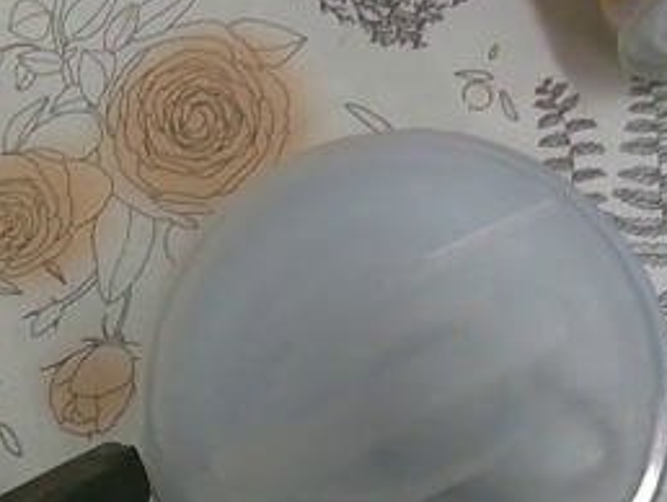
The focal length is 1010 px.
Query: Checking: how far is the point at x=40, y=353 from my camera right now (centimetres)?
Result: The depth is 20.5 centimetres.
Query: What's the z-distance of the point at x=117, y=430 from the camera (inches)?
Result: About 7.9 inches from the camera.
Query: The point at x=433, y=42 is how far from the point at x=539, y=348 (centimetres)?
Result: About 10.2 centimetres apart.
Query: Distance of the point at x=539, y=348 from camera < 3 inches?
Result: No.
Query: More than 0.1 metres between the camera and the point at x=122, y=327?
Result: Yes.
